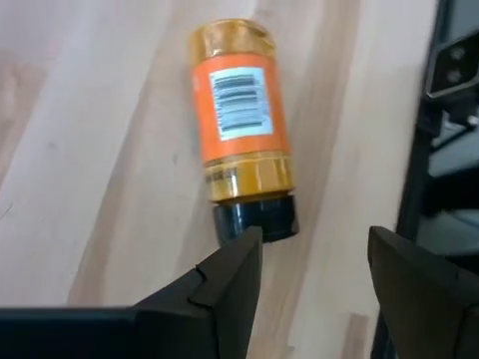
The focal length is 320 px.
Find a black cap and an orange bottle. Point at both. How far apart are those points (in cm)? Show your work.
Black cap: at (256, 216), depth ≈ 15.4 cm
Orange bottle: at (240, 110), depth ≈ 15.5 cm
Difference across the image ≈ 5.2 cm
Depth difference = 15.5 - 15.4 = 0.1 cm
Straight-line distance = √(difference across the image² + depth difference²) = √(5.2² + 0.1²) = 5.2 cm
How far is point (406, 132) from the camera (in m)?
0.250
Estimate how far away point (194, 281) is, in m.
0.067
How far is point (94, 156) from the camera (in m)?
0.170
